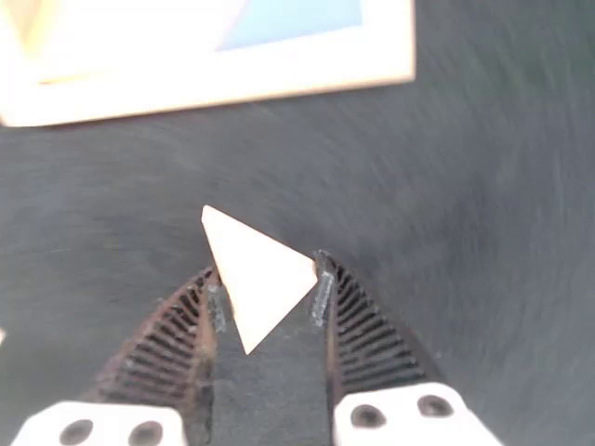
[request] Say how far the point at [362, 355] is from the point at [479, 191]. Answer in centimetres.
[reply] 9.1cm
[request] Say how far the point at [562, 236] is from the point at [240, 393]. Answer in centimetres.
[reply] 15.3cm
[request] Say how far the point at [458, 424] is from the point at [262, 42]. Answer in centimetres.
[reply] 10.6cm
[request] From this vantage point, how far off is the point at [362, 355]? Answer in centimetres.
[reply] 9.1cm
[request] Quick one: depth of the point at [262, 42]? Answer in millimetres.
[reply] 122mm
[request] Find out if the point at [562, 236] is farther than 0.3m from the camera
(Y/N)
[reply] N
